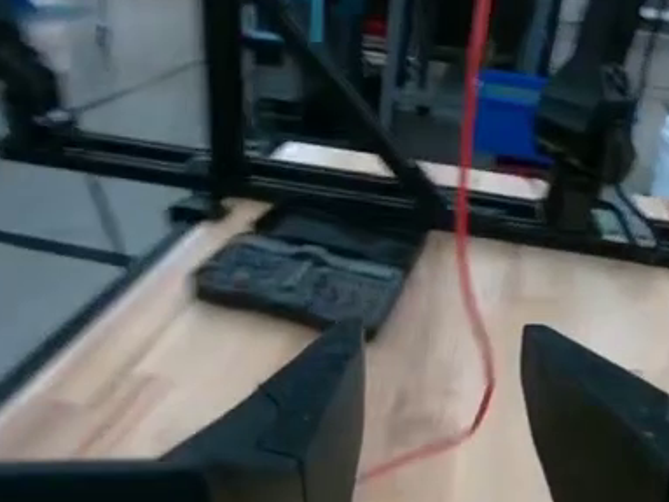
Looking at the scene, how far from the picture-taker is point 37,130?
66.4cm

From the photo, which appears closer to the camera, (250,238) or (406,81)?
(250,238)

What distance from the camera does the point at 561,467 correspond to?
83mm

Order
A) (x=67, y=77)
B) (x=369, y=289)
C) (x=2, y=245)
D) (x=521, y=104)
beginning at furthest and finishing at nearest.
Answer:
(x=67, y=77) → (x=2, y=245) → (x=521, y=104) → (x=369, y=289)

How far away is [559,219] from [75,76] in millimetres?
3673

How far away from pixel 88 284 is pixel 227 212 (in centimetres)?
133.1

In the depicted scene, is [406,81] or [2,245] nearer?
[2,245]

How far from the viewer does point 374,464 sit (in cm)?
32.8

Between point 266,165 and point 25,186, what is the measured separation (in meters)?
1.995

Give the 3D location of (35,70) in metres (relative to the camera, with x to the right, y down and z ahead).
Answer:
(-0.314, -0.191, 0.631)

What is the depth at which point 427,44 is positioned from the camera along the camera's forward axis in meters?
2.781

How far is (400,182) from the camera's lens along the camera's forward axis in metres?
0.566

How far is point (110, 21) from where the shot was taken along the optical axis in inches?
187.13

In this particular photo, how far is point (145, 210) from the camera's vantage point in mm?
2180

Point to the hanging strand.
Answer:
(462, 242)

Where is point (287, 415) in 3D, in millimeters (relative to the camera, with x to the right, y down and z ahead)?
(-5, 20, 68)

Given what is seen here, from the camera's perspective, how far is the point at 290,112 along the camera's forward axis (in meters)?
2.609

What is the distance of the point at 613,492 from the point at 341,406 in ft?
0.120
